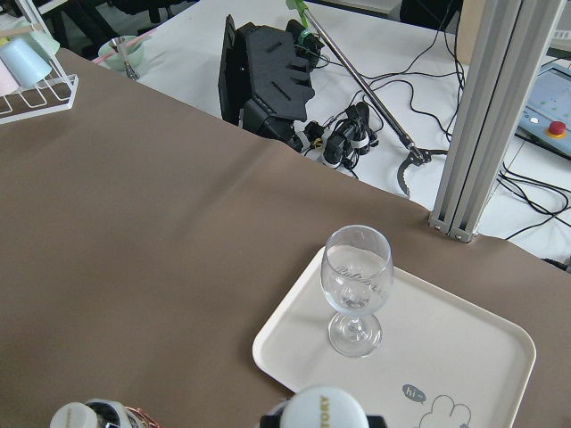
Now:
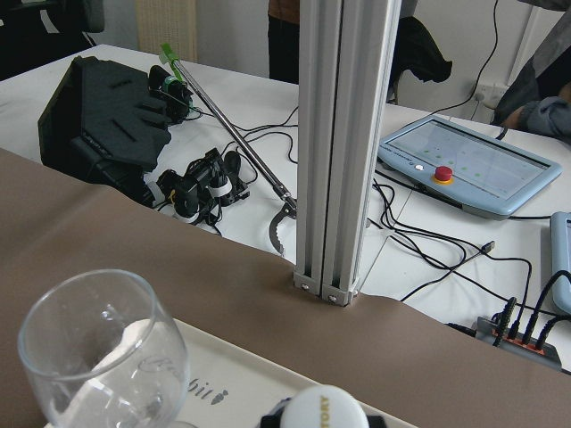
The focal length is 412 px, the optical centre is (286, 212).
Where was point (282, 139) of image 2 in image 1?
[403, 87]
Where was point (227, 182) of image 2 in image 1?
[366, 136]
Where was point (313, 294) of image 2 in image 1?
[443, 233]
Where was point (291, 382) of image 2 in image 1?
[430, 291]
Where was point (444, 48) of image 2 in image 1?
out of view
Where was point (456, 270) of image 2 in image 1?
[557, 216]
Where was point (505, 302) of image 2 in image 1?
out of view
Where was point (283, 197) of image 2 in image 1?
[408, 146]
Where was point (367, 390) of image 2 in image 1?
[481, 300]
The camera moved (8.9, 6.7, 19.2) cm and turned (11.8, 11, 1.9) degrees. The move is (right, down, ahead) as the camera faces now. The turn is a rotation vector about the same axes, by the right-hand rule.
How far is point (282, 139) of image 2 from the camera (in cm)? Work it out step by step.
Match in image 1: (403, 87)
Lens distortion: small
With the camera's turn undone = (403, 87) rotated by (-11.8, -11, -1.9) degrees = (315, 176)
Disparity in y = 176 - 139 = 37 px
Pixels from centre = 176 - 212 = -36 px
Depth = (focal length · move down - pixels from centre · move ahead) / disparity = (412 · 6.7 - (-36) · 19.2) / 37 = (2760.4 - (-691.2)) / 37 = 3451.6 / 37 = 93.3 cm
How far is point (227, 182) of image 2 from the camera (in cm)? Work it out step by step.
Match in image 1: (366, 136)
Lens distortion: small
With the camera's turn undone = (366, 136) rotated by (-11.8, -11, -1.9) degrees = (284, 221)
Disparity in x = 284 - 227 = 57 px
Pixels from centre = 284 - 286 = -2 px
Depth = (focal length · move right - pixels from centre · move ahead) / disparity = (412 · 8.9 - (-2) · 19.2) / 57 = (3666.8 - (-38.4)) / 57 = 3705.2 / 57 = 65.0 cm
